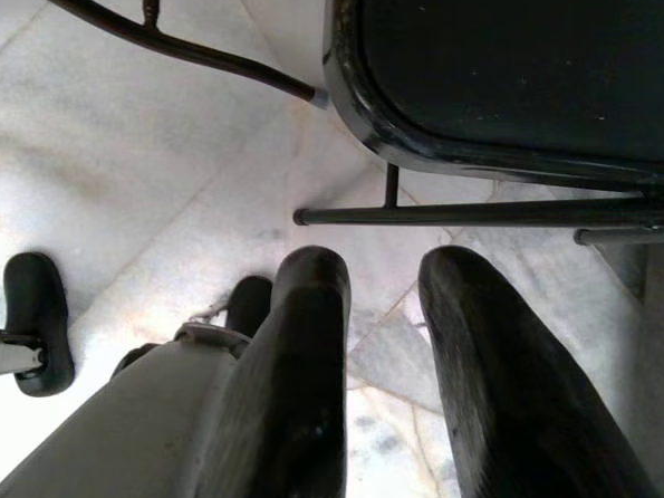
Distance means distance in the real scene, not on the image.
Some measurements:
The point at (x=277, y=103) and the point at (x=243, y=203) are 15 centimeters apart.
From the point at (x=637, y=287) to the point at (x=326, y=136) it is 53 centimeters.
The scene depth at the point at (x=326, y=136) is 62 centimeters.
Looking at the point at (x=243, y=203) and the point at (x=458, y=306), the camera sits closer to the point at (x=458, y=306).
